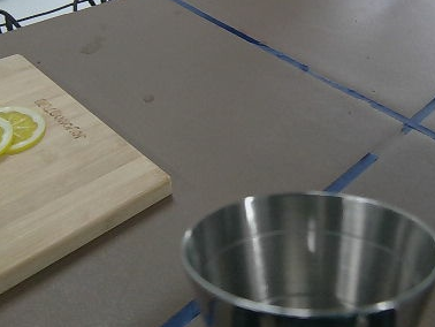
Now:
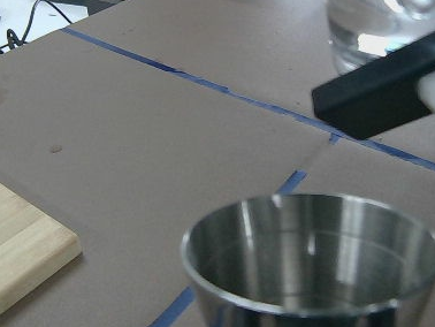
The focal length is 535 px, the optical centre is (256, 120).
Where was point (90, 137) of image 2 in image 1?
[179, 93]
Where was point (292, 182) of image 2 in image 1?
[364, 163]
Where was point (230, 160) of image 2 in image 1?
[307, 134]
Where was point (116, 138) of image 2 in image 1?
[203, 97]
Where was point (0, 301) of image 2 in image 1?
[103, 223]
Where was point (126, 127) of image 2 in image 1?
[212, 88]
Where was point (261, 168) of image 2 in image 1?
[336, 145]
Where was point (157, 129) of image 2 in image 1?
[240, 95]
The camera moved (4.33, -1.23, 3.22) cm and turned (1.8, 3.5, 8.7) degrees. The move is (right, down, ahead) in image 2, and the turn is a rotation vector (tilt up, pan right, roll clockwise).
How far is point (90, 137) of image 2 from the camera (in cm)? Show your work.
Match in image 1: (179, 93)
Lens distortion: small
With the camera's turn undone = (179, 93) rotated by (-1.8, -3.5, -8.7) degrees = (144, 124)
Disparity in x = 144 - 90 = 54 px
Pixels from centre = 144 - 256 = -112 px
Depth = (focal length * move right - pixels from centre * move ahead) / disparity = (535 * 4.33 - (-112) * 3.22) / 54 = (2316.55 - (-360.64)) / 54 = 2677.19 / 54 = 49.6 cm
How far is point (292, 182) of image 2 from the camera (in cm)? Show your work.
Match in image 1: (364, 163)
Lens distortion: small
With the camera's turn undone = (364, 163) rotated by (-1.8, -3.5, -8.7) degrees = (337, 165)
Disparity in x = 337 - 292 = 45 px
Pixels from centre = 337 - 256 = 81 px
Depth = (focal length * move right - pixels from centre * move ahead) / disparity = (535 * 4.33 - 81 * 3.22) / 45 = (2316.55 - 260.82) / 45 = 2055.73 / 45 = 45.7 cm
